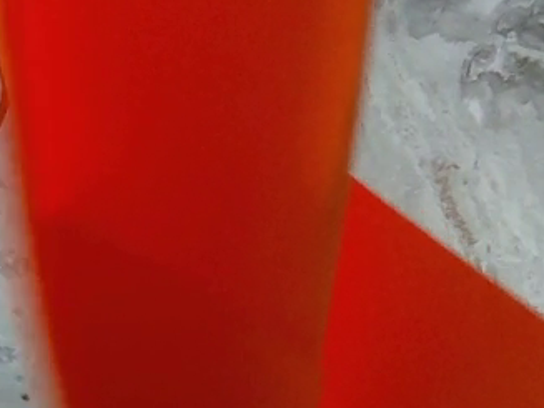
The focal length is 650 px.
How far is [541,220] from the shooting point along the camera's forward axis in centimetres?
29.3

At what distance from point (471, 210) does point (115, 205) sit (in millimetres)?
311

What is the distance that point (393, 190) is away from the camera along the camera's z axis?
1.381ft

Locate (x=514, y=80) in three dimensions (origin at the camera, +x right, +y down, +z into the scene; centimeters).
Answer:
(12.0, -6.0, 33.6)

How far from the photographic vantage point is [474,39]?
1.243ft

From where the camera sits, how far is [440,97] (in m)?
0.399

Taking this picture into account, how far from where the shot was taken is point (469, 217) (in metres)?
0.340

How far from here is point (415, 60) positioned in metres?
0.439

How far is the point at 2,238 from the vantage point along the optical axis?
0.692 meters

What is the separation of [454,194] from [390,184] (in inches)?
2.90

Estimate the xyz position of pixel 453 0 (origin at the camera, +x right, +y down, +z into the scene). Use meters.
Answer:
(0.110, -0.122, 0.413)

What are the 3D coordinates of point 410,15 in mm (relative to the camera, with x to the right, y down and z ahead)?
(93, -127, 461)

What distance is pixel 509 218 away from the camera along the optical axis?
1.022 feet

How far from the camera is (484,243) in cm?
32.5
